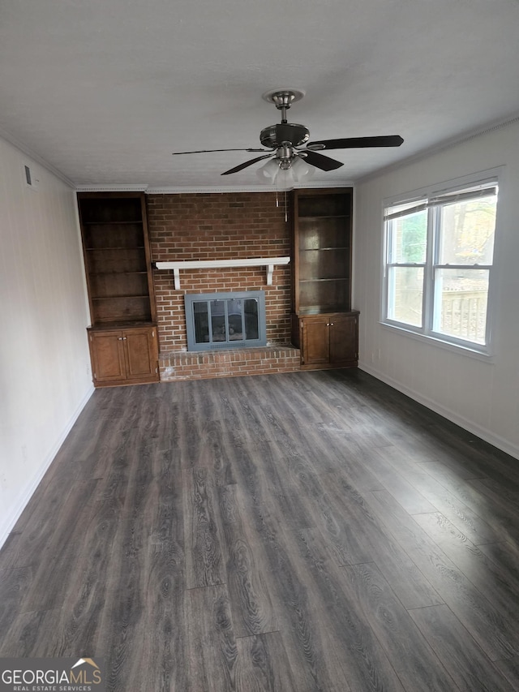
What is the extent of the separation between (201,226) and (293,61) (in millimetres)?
4002

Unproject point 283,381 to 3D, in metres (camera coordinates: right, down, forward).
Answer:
(0.32, 0.47, 5.68)

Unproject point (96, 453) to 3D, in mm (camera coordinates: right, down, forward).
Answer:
(-1418, 936, 3742)

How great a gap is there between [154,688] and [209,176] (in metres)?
4.83

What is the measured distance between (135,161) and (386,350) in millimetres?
3578

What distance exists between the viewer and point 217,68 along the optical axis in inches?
86.7

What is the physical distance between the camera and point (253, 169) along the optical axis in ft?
15.5

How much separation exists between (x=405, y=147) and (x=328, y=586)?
371 cm

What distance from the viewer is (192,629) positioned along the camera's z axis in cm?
193

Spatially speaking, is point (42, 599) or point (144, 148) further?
point (144, 148)

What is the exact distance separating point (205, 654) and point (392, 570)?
1.02m

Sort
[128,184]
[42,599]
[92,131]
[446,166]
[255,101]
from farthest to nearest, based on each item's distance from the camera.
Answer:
[128,184]
[446,166]
[92,131]
[255,101]
[42,599]

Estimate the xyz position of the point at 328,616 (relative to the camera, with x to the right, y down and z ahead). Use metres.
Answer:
(0.32, 1.24, 1.97)

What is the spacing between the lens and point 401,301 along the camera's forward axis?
512 centimetres

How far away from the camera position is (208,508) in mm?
2865

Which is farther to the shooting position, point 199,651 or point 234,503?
point 234,503

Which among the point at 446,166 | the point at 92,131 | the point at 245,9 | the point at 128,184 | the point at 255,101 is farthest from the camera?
the point at 128,184

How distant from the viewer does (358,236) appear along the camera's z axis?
6020 millimetres

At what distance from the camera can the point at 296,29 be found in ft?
6.15

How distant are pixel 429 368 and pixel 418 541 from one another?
7.81 ft

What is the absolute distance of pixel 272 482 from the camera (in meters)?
3.17

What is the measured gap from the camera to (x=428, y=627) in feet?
6.21

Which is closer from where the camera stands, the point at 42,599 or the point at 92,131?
the point at 42,599
